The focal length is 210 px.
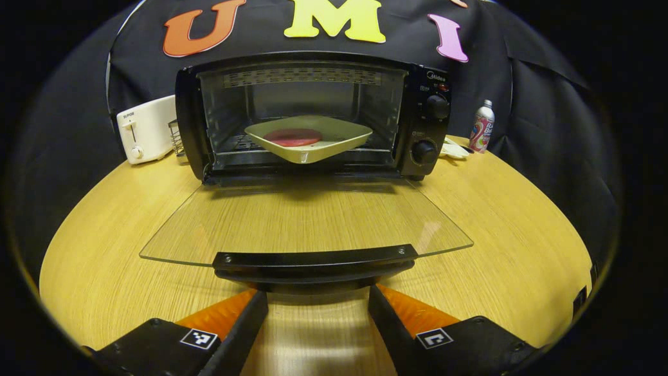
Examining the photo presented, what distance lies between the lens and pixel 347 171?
245 mm

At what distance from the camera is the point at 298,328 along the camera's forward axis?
0.357 feet

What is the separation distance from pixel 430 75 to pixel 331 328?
29.1 centimetres

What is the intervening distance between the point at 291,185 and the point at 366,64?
0.19m

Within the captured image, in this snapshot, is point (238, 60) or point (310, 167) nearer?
point (238, 60)

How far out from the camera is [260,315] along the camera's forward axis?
105 millimetres

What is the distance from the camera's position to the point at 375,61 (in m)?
0.18

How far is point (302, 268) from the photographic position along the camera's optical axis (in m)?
0.11

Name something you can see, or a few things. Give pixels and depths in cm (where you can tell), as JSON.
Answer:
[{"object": "oven", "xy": [311, 116], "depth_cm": 30.9}, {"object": "worktop", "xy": [510, 226]}]

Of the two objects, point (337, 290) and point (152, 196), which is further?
point (152, 196)

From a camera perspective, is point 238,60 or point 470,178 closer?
point 238,60

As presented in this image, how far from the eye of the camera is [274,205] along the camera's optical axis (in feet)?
0.75

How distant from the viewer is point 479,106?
0.64 metres

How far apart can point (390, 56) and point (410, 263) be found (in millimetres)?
702

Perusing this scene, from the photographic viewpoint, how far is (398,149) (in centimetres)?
24.6

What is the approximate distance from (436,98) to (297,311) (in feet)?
0.90

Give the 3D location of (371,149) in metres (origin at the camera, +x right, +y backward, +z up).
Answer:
(0.047, -0.248, 0.054)

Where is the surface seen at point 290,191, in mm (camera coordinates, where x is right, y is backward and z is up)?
(-53, -251, -5)
